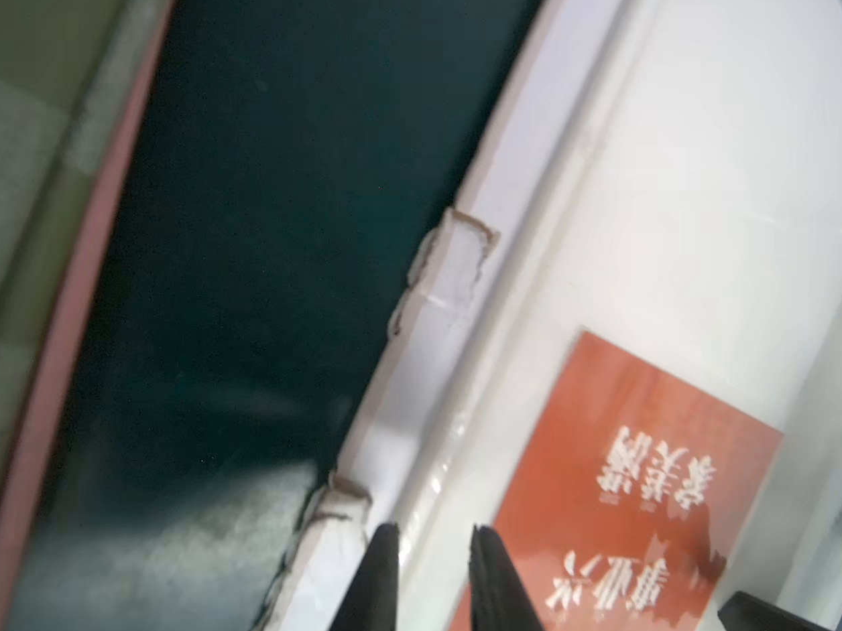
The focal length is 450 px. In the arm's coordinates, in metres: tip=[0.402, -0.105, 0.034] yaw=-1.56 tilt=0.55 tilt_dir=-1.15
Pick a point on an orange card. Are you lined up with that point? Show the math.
Orange card: at (641, 468)
Spot straight below the gripper: (413, 520)
Offset right in the image ≈ 0.079 m
Offset up in the image ≈ -0.011 m (as if seen from straight overhead; perspective puts the point's pixel above the landing spot)
Image right, in the arm's axes = (cos(yaw), sin(yaw)) = (cos(-1.56), sin(-1.56)) = (0.011, -1.000)
Image up, in the arm's axes = (-sin(yaw), cos(yaw)) = (1.000, 0.011)
Move = offset right × image right + offset up × image up = 0.079 × (0.011, -1.000) + (-0.011) × (1.000, 0.011) = (-0.010, -0.079) m
Target = tip + move = (0.402, -0.105) + (-0.010, -0.079) = (0.392, -0.184) m
Length of the move = √((-0.010)² + (-0.079)²) = 0.080 m
Lined up (within 0.02 m)? 0.080 ≥ 0.02, so no
